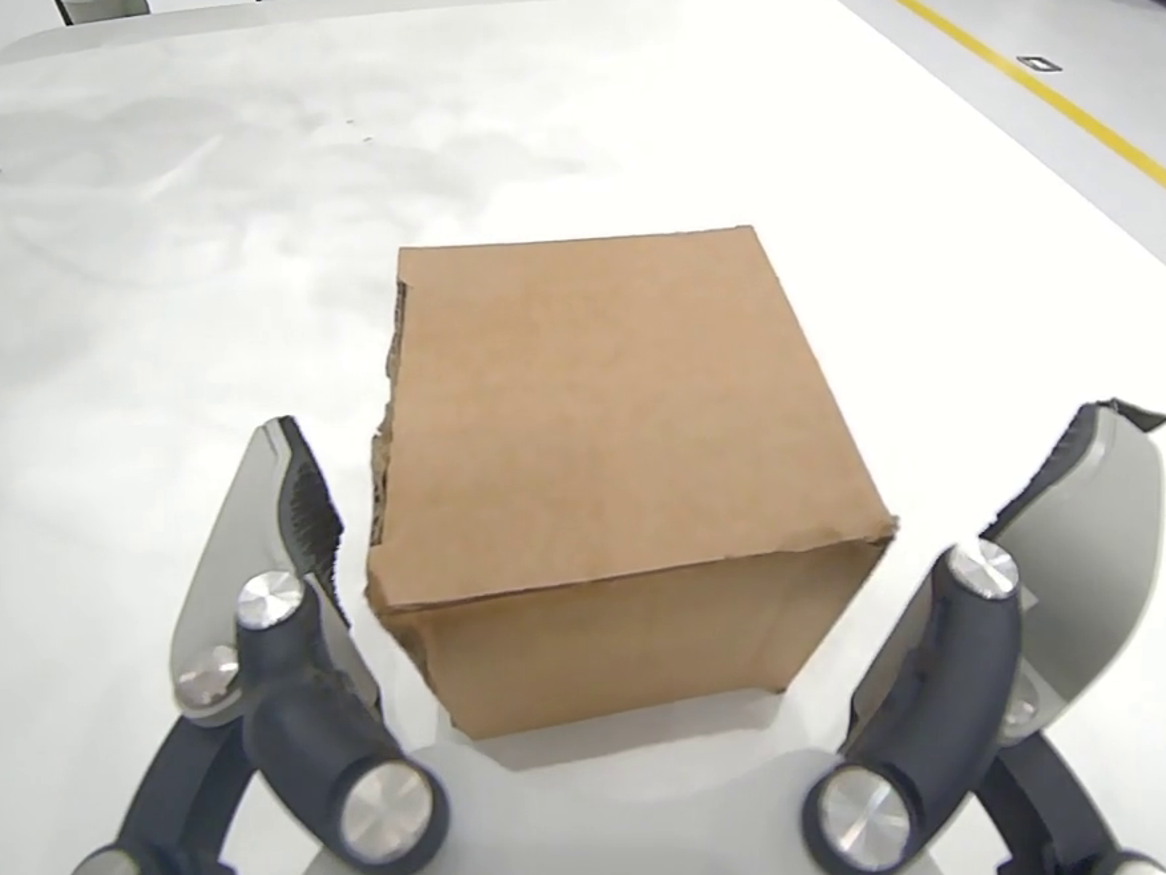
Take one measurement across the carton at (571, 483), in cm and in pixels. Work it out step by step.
Real span ≈ 8.0 cm
Opposite edges: (374, 497), (866, 464)
Span in pixels = √((866 − 374)² + (497 − 464)²) = 493 px
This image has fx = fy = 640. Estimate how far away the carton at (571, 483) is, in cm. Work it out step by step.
Depth = focal length × real span / span in pixels = 640 × 8.0 / 493 = 10.4 cm
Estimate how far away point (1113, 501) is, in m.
0.071
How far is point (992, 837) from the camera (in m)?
0.133
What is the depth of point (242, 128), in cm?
33.2
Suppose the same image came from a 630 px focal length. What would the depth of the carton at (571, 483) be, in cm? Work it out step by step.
Depth = focal length × real span / span in pixels = 630 × 8.0 / 493 = 10.2 cm
